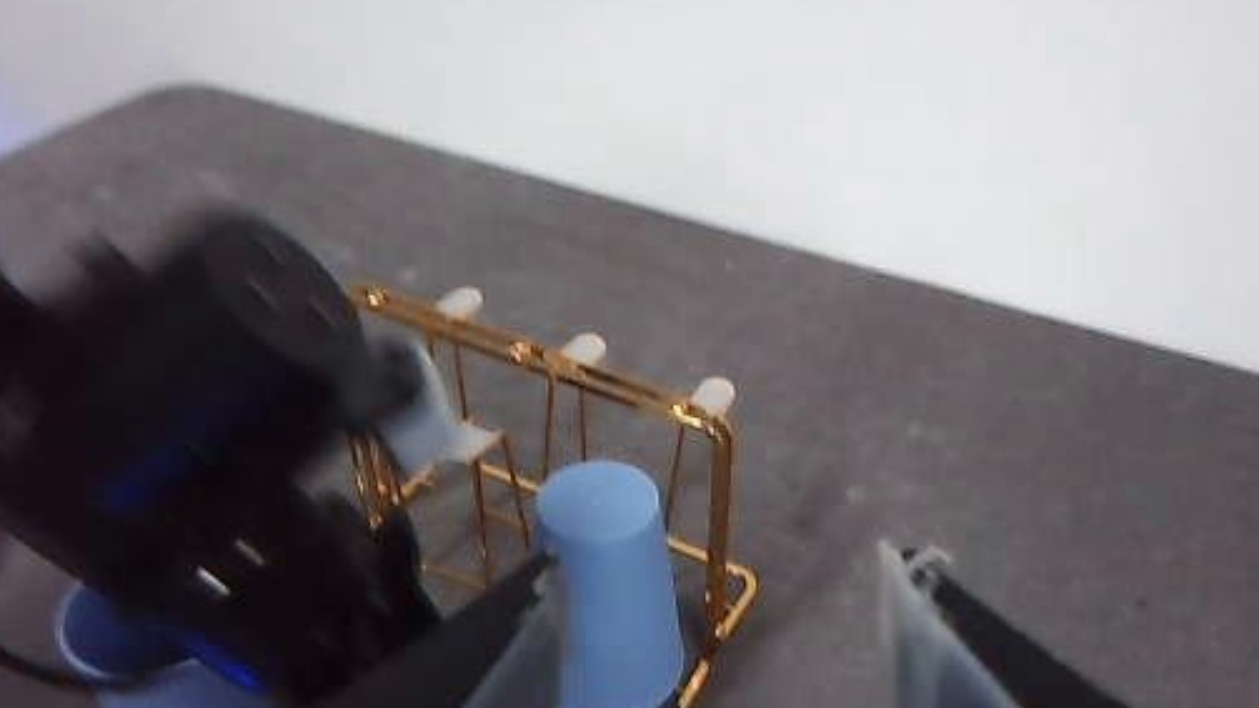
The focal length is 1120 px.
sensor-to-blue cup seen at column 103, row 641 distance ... 505 mm
